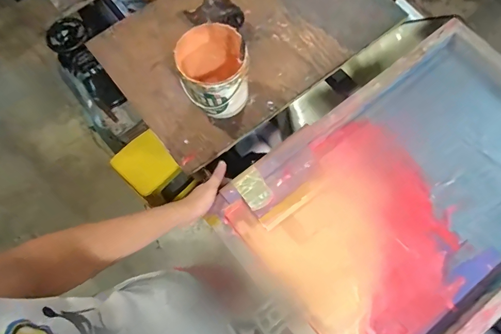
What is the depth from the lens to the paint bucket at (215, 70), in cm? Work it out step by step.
Edges: (215, 22), (215, 118)
Real size across the line of sight ≈ 18.0 cm
Apparent size = 118 − 22 = 96 px
Focal length ≈ 330 px
Depth = focal length × real size ÷ apparent size = 330 × 18.0 ÷ 96 = 61.9 cm
